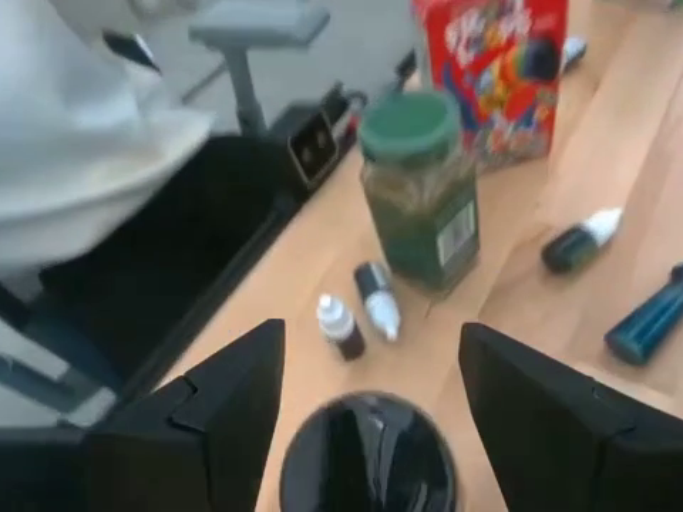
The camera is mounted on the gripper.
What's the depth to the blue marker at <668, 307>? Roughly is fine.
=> 209 millimetres
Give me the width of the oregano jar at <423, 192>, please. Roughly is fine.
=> 52 millimetres
